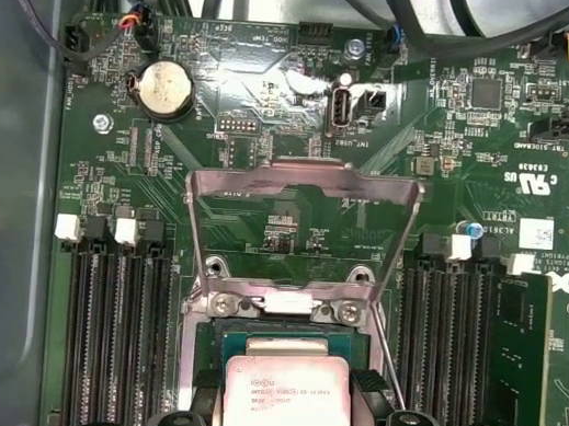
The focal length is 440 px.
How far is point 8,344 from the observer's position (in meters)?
0.140

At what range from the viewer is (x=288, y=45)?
0.554 feet

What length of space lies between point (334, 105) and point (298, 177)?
3.0 cm

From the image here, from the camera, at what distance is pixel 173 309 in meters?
0.161

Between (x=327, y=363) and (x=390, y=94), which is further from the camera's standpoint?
(x=390, y=94)

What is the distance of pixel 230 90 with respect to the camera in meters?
0.167

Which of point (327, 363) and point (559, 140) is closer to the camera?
point (327, 363)

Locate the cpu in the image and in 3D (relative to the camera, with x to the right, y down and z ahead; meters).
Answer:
(285, 418), at (0.000, 0.068, 0.142)

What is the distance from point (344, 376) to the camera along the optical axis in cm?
14.6

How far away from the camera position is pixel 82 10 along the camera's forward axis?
0.172 metres

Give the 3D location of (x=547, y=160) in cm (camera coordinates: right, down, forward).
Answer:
(10.2, -2.0, 17.2)

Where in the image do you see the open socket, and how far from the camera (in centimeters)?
(280, 304), 15.9 centimeters

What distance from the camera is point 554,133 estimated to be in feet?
0.537

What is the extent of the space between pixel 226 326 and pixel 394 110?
0.104m

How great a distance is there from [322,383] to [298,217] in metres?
0.060

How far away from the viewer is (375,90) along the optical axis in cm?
15.9

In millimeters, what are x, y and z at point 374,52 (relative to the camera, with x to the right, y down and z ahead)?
(35, -62, 170)

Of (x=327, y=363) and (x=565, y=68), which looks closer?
(x=327, y=363)

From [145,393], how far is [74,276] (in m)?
0.052
